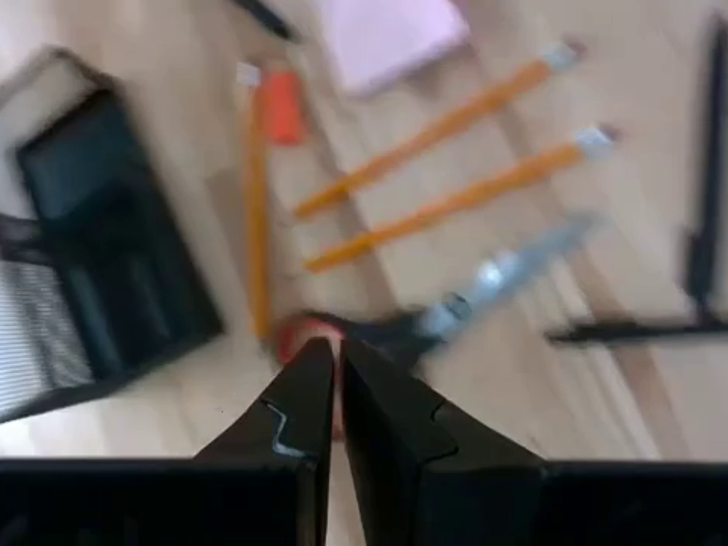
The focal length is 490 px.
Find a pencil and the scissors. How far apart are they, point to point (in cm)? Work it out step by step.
Pencil: at (593, 141), depth ≈ 24.6 cm
Scissors: at (405, 334), depth ≈ 26.6 cm
Offset in the image plane ≈ 13.5 cm
Depth offset = 26.6 − 24.6 = 2.0 cm
Total distance = √(offset in the image plane² + depth offset²) = √(13.5² + 2.0²) = 13.6 cm
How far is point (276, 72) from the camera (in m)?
0.31
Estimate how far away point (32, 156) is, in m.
0.36
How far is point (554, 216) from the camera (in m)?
0.25
